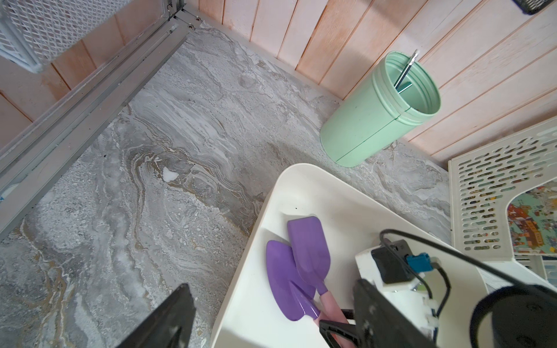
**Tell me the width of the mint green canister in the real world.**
93 millimetres

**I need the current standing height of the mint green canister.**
153 millimetres

